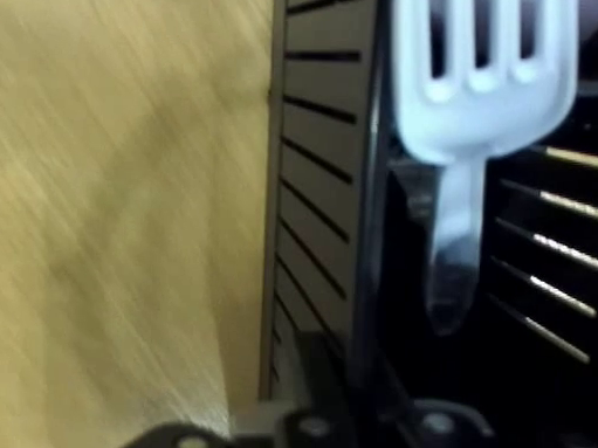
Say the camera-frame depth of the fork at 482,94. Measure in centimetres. 15.5 cm.
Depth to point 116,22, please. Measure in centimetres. 22.7 cm.
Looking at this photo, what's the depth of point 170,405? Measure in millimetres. 257 mm.
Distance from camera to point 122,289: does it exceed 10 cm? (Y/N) Y.
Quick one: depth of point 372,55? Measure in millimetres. 152 mm.
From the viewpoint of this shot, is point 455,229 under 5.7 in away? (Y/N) N.
